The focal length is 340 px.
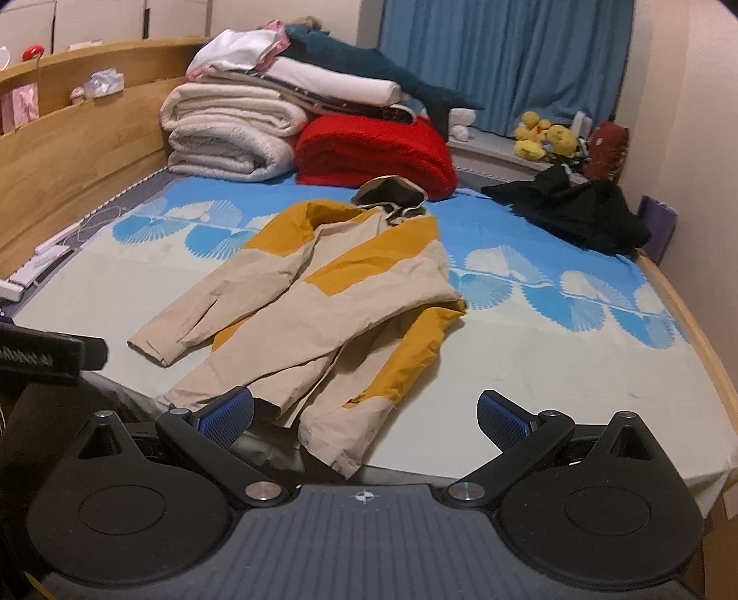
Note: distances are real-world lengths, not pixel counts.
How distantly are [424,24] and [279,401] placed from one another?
240.1cm

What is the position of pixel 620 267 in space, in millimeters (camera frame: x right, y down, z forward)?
(952, -167, 1034)

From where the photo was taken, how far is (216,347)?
579 millimetres

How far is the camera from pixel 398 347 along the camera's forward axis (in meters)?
0.548

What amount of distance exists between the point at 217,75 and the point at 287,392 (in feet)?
4.156

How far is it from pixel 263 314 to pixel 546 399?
21.31 inches

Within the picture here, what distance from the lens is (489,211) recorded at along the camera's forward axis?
47.84 inches

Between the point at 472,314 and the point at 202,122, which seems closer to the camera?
the point at 472,314

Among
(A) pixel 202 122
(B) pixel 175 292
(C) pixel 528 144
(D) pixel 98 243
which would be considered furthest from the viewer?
(C) pixel 528 144

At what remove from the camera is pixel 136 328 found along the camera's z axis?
0.586m

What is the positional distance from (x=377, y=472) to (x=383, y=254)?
0.479 m

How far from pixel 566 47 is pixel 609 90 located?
42.3cm

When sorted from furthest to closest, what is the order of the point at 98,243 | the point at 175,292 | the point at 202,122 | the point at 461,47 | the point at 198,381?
the point at 461,47 → the point at 202,122 → the point at 98,243 → the point at 175,292 → the point at 198,381

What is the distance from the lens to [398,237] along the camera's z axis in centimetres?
83.6

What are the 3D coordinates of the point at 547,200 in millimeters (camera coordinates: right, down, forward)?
(741, -458, 1226)

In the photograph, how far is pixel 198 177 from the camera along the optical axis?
1209mm

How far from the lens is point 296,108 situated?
3.642 feet

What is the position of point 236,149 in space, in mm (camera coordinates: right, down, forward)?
(-488, -613, 1134)

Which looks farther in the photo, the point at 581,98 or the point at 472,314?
the point at 581,98

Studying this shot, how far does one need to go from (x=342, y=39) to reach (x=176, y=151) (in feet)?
3.083

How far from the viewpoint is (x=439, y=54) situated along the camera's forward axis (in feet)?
5.813

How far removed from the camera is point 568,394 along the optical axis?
57.7cm

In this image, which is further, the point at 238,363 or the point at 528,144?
the point at 528,144
